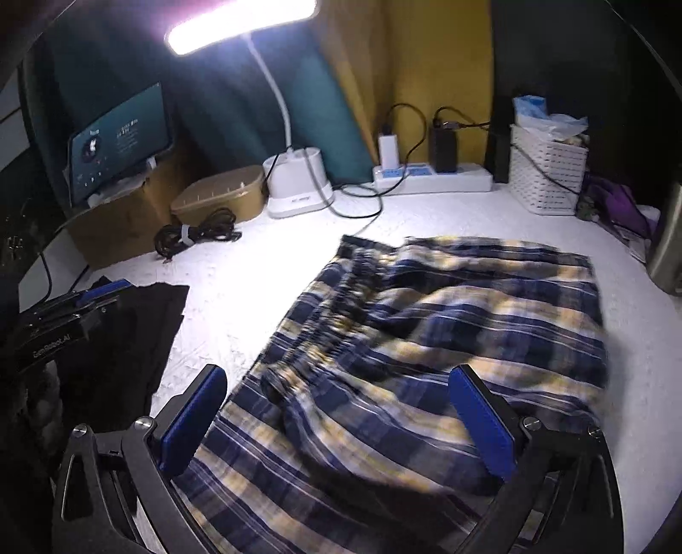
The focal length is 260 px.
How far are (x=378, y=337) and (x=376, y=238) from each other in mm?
169

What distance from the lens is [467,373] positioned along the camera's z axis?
0.094m

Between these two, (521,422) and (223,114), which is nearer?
(521,422)

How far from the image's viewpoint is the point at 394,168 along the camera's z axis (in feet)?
1.244

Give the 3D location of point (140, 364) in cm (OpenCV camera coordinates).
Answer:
(-20.5, 7.4, 20.6)

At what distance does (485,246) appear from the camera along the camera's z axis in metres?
0.161

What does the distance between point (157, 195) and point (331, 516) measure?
457 mm

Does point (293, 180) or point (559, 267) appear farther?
point (293, 180)

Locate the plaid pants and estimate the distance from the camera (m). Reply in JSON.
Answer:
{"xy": [427, 341], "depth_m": 0.145}

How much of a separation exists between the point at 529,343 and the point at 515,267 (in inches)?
2.12

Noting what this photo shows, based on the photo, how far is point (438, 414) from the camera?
0.118 metres

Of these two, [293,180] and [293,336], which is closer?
[293,336]

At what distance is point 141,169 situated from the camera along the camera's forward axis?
0.300m

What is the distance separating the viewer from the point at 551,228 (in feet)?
0.860

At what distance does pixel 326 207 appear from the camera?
37.3cm

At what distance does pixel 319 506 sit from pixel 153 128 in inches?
20.89

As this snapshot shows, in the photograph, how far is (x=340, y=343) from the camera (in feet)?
0.528

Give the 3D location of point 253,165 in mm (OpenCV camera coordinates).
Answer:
(-151, -224, 407)
